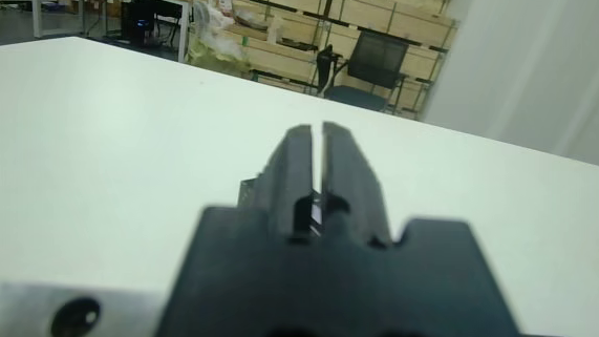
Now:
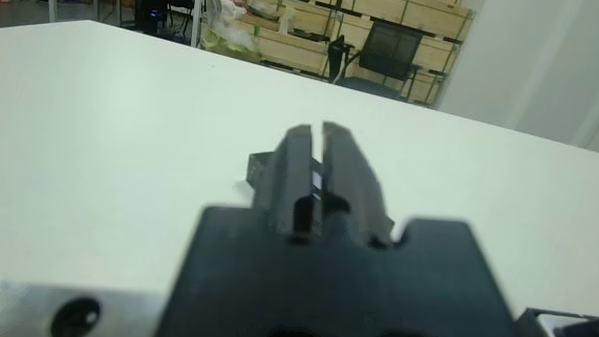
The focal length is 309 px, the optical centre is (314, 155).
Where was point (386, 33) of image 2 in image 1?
[373, 42]
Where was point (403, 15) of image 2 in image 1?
[389, 24]
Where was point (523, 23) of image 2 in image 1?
[506, 32]
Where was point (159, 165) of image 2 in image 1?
[147, 189]
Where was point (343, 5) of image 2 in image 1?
[330, 15]
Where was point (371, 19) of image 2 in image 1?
[359, 29]
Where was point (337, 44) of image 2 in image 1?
[325, 53]
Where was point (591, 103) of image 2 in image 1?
[572, 108]
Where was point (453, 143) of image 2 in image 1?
[441, 155]
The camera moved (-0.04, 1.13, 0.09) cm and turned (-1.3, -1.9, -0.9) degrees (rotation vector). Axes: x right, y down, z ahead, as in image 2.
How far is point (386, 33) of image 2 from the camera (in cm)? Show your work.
Same point in image 1: (373, 42)
Lens distortion: small
Without the rotation = (373, 42) rotated by (1.3, 1.9, 0.9) degrees = (386, 34)
Parallax in y = 34 - 33 = 1 px, too small to triangulate
Depth by eye: about 248.9 cm
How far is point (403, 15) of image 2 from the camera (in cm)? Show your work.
Same point in image 1: (389, 24)
Lens distortion: small
Without the rotation = (389, 24) rotated by (1.3, 1.9, 0.9) degrees = (403, 16)
Parallax in y = 16 - 15 = 1 px, too small to triangulate
Depth by eye: about 269.4 cm
